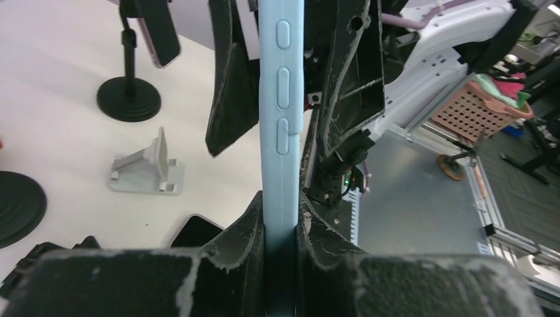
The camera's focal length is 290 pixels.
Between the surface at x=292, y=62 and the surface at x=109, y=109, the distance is 0.546 m.
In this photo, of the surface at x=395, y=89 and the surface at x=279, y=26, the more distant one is the surface at x=395, y=89.
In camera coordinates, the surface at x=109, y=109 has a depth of 0.516 m.
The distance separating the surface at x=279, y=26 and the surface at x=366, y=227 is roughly 0.569 m.
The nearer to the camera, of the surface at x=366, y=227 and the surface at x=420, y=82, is the surface at x=420, y=82.
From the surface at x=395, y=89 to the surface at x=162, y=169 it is 0.405 m.
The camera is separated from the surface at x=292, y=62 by 0.078 m.
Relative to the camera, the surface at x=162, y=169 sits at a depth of 0.437 m.
